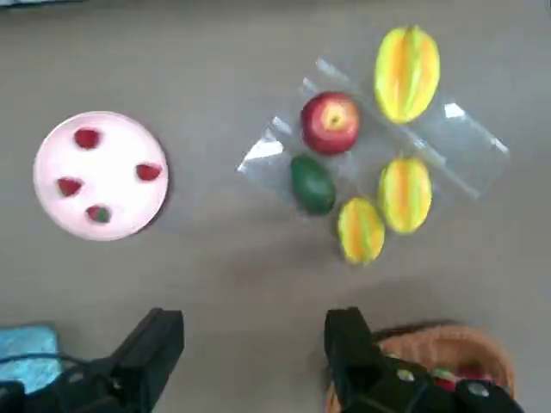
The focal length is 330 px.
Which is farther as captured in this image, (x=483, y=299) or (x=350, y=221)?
(x=483, y=299)

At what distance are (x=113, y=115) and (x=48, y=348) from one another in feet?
1.275

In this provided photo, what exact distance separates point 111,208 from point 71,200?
0.062 meters

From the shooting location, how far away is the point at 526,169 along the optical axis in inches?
24.15

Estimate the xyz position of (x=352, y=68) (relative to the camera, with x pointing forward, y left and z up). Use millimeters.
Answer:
(561, -126, 240)

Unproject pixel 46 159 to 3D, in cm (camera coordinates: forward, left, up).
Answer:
(51.2, 35.9, 7.8)

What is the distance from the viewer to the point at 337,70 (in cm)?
56.0

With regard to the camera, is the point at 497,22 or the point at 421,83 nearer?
the point at 421,83

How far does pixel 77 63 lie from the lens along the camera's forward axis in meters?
0.517

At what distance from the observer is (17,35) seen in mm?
504

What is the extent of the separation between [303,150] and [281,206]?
0.336 ft

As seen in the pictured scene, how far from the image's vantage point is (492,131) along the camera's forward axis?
0.599 m

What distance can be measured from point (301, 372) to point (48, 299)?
0.460 m

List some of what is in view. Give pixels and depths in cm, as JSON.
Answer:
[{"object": "apple", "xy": [329, 123], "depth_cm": 41.0}, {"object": "stand", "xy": [469, 142], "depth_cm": 59.7}]

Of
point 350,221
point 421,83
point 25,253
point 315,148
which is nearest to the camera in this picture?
point 421,83

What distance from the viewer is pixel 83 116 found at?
510 mm

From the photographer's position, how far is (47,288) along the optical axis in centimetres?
55.3

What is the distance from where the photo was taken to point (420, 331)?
572mm
